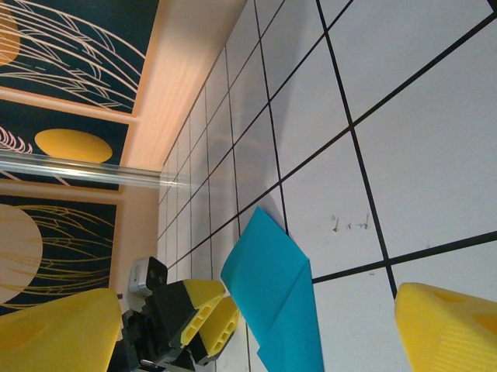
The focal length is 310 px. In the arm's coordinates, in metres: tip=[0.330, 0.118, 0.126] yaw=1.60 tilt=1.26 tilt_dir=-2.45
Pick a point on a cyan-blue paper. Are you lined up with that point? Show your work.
Cyan-blue paper: pixel (266, 277)
Spot straight below the gripper: (476, 301)
Gap right in the image ~ -0.175 m
Gap up in the image ~ 0.028 m
Image right, in the arm's axes = (cos(yaw), sin(yaw)) = (cos(1.60), sin(1.60)) = (-0.029, 1.000)
Image up, in the arm's axes = (-sin(yaw), cos(yaw)) = (-1.000, -0.029)
Move = gap right * image right + gap up * image up = -0.175 * (-0.029, 1.000) + 0.028 * (-1.000, -0.029) = (-0.023, -0.176) m
Target = tip + move = (0.330, 0.118) + (-0.023, -0.176) = (0.307, -0.058) m
Distance to move = sqrt((-0.023)**2 + (-0.176)**2) = 0.177 m
Lined up (within 0.02 m)? 0.177 >= 0.02, so no
